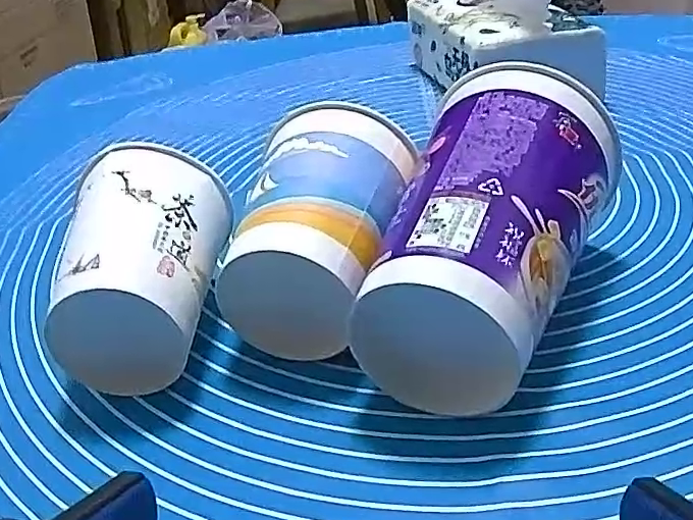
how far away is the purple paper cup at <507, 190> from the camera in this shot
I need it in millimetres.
231mm
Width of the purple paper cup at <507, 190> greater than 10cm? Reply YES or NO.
NO
